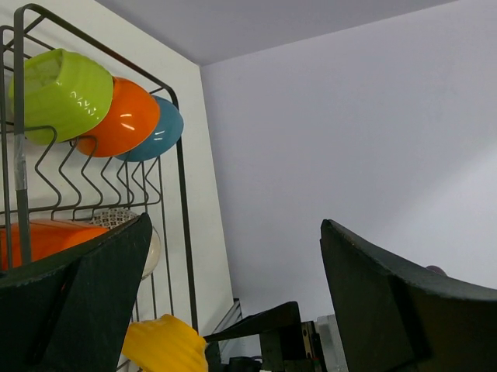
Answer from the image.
- how far away is the green bowl @ <67, 88> from the camera in this shot
- roughly 0.290m
- fingertips to the orange bowl @ <132, 119> under 0.1m? Reply YES or NO.
- NO
- Before grasping the blue bowl @ <168, 131>, does the gripper need to go left? Reply YES or NO.
- YES
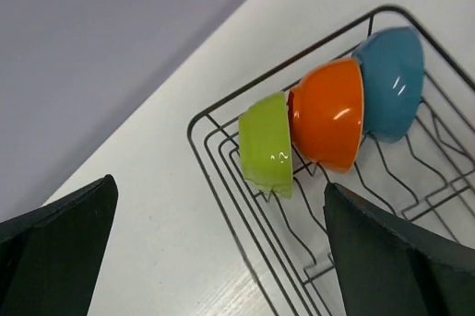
- how far away is the dish rack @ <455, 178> from the camera in this shot
- roughly 0.402m
- Before grasping the dish rack, does the gripper need to go left? Reply YES or NO.
- NO
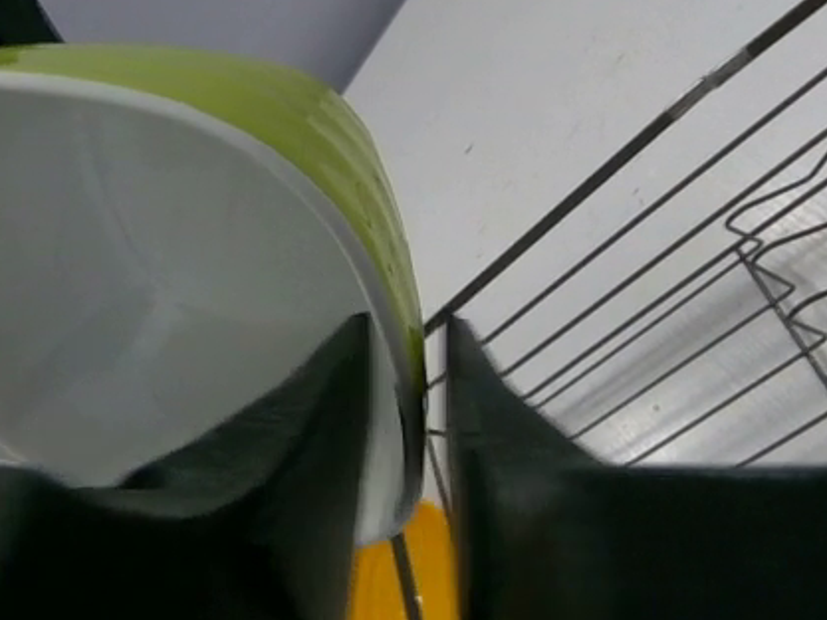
- how far away is the dish rack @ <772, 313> from the camera in this shot
- roughly 0.410m
- Before grasping the dish rack, does the gripper need to go left? Reply YES or NO.
- NO
